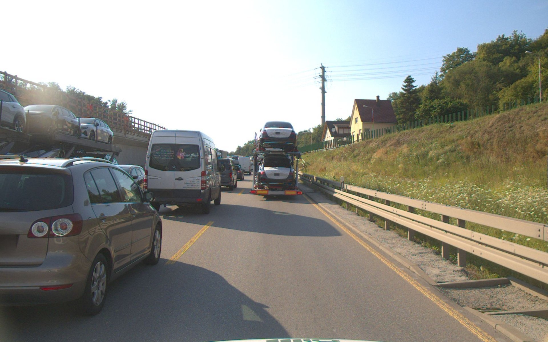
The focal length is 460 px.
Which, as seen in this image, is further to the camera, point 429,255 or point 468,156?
point 468,156

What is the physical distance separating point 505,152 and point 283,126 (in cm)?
1612

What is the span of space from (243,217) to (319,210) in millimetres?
3667

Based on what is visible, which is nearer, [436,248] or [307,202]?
[436,248]

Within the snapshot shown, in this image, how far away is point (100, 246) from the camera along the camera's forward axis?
4.90 m

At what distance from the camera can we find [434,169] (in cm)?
3420

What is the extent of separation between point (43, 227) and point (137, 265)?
9.72ft

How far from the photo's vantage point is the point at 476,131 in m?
36.8

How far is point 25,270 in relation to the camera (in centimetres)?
380

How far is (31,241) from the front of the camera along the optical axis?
12.6 ft

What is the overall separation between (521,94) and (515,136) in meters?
25.7

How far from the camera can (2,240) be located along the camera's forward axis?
3.43m

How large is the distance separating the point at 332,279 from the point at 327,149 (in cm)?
7239

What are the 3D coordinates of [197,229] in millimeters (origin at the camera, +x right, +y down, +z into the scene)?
(-2039, 1470, 11649)

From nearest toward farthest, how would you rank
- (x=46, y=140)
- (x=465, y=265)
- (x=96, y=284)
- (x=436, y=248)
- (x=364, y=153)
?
(x=96, y=284) → (x=465, y=265) → (x=436, y=248) → (x=46, y=140) → (x=364, y=153)

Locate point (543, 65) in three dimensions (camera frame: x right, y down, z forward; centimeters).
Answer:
(3021, -1119, 5261)

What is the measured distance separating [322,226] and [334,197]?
9.58 meters

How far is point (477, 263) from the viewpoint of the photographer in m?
7.79

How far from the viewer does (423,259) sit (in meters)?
7.91

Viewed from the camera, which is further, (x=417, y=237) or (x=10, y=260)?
(x=417, y=237)

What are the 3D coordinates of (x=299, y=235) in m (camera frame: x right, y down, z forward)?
(0.50, 1.53, 10.92)

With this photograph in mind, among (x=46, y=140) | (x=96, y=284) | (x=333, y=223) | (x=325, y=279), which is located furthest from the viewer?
(x=46, y=140)

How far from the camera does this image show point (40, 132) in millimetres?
18794
